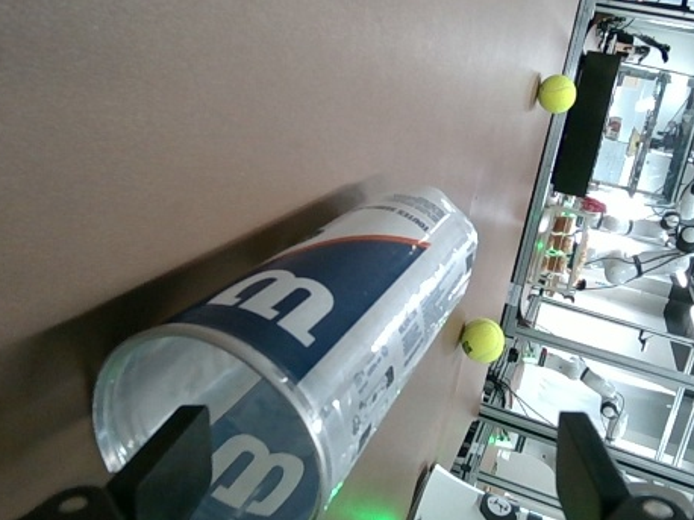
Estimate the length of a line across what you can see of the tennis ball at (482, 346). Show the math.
Real span ≈ 6.7 cm
Edge pixels: (482, 319), (482, 363)
Span in the image = 363 - 319 = 44 px
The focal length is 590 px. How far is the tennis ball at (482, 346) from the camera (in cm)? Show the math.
Depth = focal length × real span / span in the image = 590 × 6.7 / 44 = 89.8 cm
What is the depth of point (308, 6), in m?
0.231
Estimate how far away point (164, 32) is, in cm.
16.2
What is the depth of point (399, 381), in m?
0.219
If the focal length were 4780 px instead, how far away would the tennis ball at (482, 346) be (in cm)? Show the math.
Depth = focal length × real span / span in the image = 4780 × 6.7 / 44 = 727.9 cm
